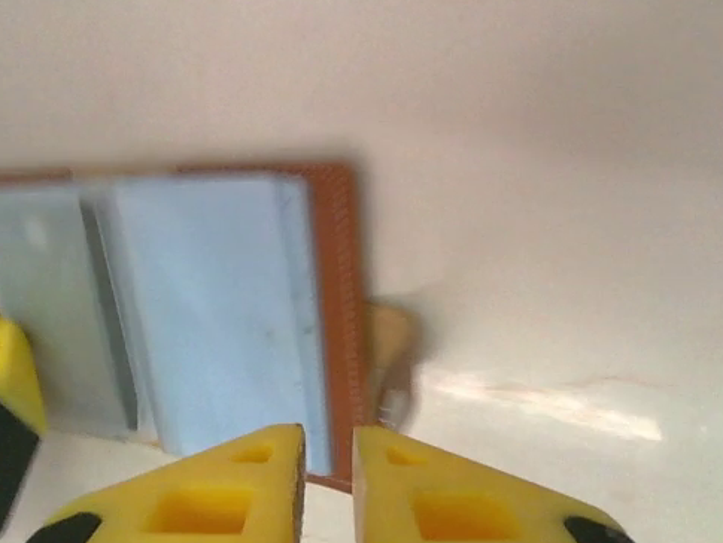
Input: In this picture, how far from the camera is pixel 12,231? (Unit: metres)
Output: 0.204
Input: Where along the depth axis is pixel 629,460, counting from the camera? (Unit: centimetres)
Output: 16.2
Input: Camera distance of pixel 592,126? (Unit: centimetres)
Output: 14.0
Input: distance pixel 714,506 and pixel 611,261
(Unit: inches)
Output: 2.7
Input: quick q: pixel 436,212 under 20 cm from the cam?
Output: yes
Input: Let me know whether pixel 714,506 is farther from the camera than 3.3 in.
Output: yes
